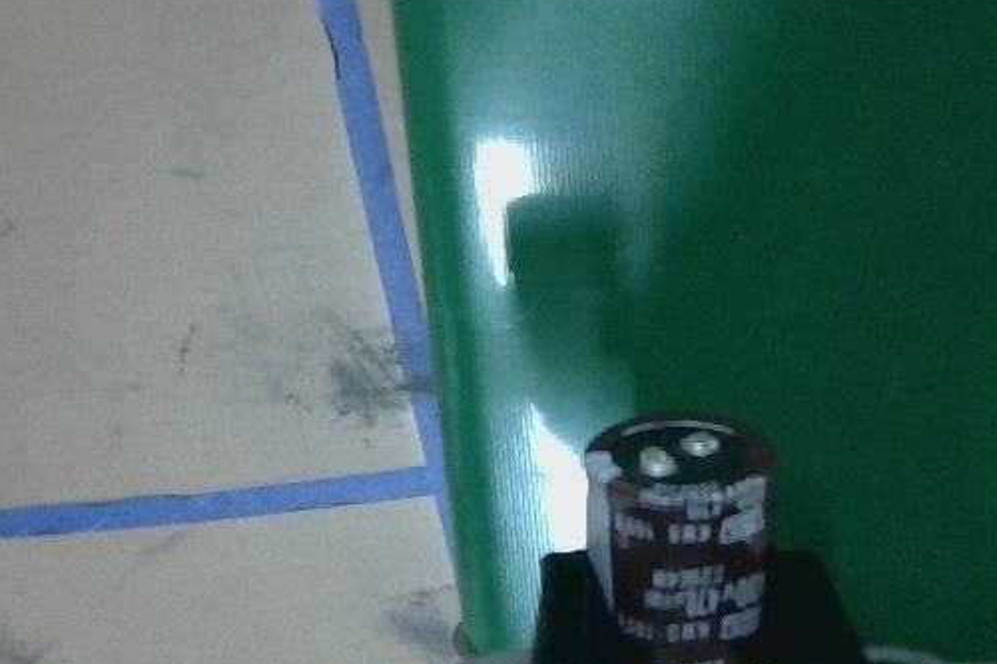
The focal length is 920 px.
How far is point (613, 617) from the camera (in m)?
0.144
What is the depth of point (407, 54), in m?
0.178
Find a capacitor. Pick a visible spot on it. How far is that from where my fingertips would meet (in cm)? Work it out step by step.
Where the fingertips would meet: pixel (679, 609), depth ≈ 16.0 cm
Capacitor: pixel (678, 485), depth ≈ 13.7 cm
Ahead = object depth − fingertip depth = 13.7 − 16.0 = -2.3 cm
Right of the fingertips ≈ -0.2 cm
Down from the fingertips ≈ -2.7 cm
Straight-line distance = √(ahead² + right² + down²) = √((-2.3)² + (-0.2)² + (-2.7)²) = 3.6 cm
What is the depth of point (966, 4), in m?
0.168
